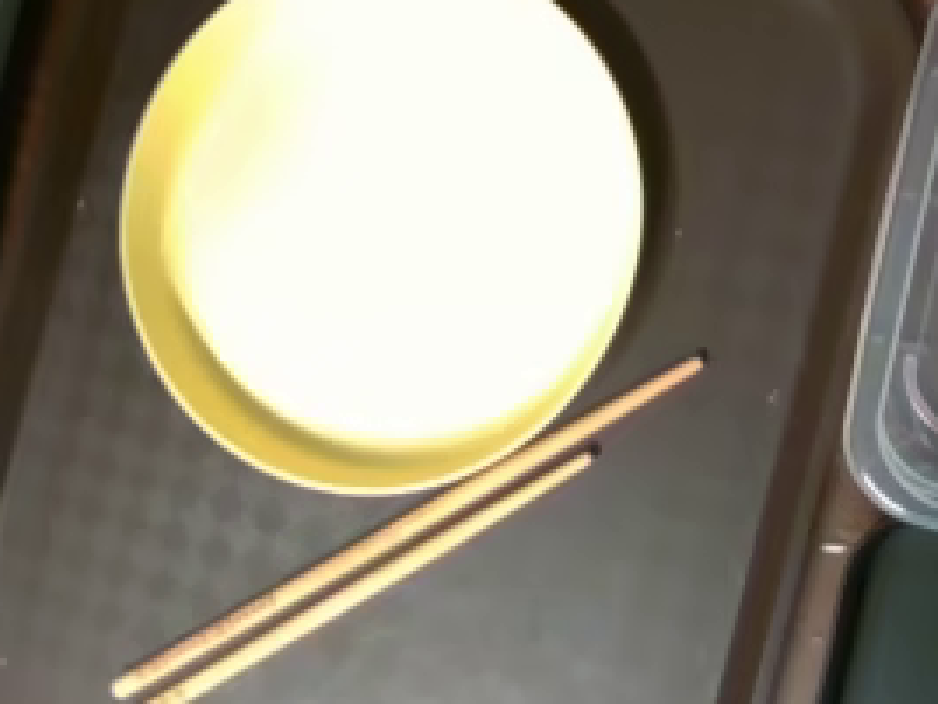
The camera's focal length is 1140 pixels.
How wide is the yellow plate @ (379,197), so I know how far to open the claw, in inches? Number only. 7.5
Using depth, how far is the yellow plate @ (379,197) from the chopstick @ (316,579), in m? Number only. 0.135
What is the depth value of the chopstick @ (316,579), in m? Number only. 0.396
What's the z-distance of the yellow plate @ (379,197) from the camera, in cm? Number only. 40.2
